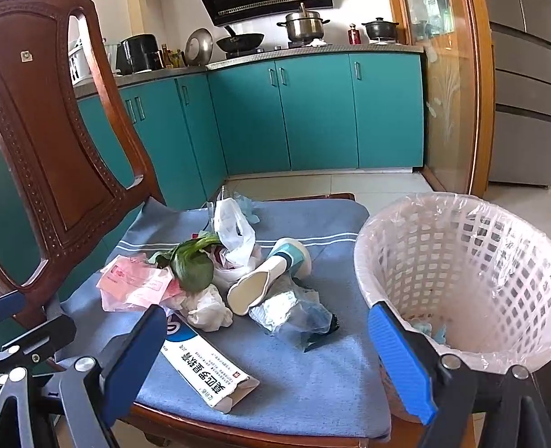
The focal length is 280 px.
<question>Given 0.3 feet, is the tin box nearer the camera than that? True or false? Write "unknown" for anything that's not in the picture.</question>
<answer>unknown</answer>
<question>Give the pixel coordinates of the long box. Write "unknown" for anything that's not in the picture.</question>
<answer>x=207, y=366</answer>
